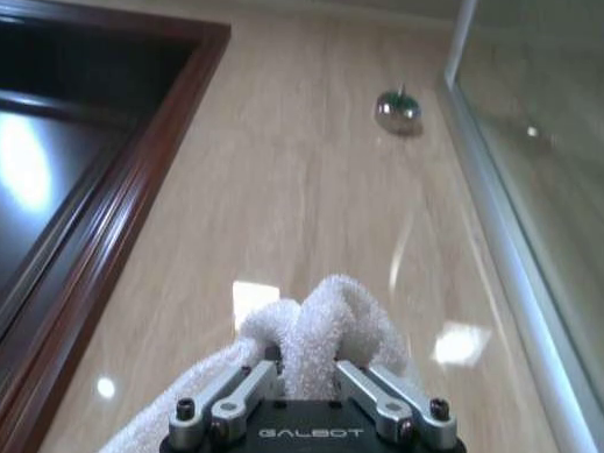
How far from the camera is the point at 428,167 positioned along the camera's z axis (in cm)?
69.6

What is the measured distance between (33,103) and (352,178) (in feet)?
2.696

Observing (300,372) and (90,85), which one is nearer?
(300,372)

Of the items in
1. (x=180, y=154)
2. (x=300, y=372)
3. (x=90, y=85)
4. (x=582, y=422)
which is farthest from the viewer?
(x=90, y=85)

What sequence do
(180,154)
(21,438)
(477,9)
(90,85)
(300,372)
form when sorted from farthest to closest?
(90,85) → (477,9) → (180,154) → (21,438) → (300,372)

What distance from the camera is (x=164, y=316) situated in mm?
450

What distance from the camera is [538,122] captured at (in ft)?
1.962

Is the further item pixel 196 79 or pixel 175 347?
pixel 196 79

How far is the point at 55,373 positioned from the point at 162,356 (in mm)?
105

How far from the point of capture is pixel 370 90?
2.857 feet

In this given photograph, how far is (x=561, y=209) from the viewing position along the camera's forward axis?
0.518 m

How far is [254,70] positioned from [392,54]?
37.8cm

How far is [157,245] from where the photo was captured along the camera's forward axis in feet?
1.684

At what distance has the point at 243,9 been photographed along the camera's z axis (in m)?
1.112

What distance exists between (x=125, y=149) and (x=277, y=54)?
1.331 ft

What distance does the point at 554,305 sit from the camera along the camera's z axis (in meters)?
0.468

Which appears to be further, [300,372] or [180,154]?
[180,154]

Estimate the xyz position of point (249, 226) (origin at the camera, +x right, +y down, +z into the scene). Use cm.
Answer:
(-7.8, 0.0, 55.5)

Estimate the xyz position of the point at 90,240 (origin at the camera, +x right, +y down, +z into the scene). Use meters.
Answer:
(-0.274, 0.013, 0.473)

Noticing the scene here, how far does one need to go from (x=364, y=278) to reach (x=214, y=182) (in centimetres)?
26.6

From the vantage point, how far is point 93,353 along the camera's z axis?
15.88 inches

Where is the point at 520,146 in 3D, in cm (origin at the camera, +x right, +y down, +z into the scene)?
(34.7, -9.6, 62.3)

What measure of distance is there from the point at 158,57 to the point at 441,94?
0.683 meters
